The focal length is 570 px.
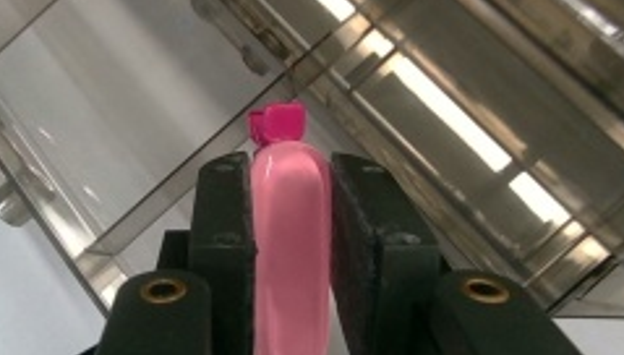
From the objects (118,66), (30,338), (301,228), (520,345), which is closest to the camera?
(520,345)

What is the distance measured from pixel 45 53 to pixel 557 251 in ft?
0.591

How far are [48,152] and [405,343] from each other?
0.495 feet

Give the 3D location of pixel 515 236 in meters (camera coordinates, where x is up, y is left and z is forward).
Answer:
(-0.017, -0.059, 0.175)

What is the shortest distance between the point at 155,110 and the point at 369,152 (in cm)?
7.2

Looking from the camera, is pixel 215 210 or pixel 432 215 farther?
pixel 432 215

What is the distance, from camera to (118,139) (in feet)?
0.610

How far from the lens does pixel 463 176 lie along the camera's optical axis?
18.0 cm

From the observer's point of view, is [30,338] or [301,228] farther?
[30,338]

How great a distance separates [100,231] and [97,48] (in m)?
0.066

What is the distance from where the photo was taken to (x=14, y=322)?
172 millimetres

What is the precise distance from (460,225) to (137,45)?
0.404ft

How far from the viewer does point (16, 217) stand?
0.132 meters

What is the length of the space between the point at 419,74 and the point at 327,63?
0.029m

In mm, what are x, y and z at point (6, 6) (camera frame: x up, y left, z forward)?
(64, 115, 200)

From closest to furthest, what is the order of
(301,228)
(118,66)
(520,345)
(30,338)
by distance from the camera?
(520,345) < (301,228) < (30,338) < (118,66)

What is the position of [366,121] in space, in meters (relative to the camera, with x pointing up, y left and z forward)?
(0.018, -0.017, 0.184)

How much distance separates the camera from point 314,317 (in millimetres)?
98

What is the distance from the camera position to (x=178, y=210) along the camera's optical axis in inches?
7.07

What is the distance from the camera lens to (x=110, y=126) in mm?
187

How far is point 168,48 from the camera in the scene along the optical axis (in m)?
0.193

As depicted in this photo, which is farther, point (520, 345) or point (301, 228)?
point (301, 228)

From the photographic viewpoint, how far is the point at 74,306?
0.568 feet
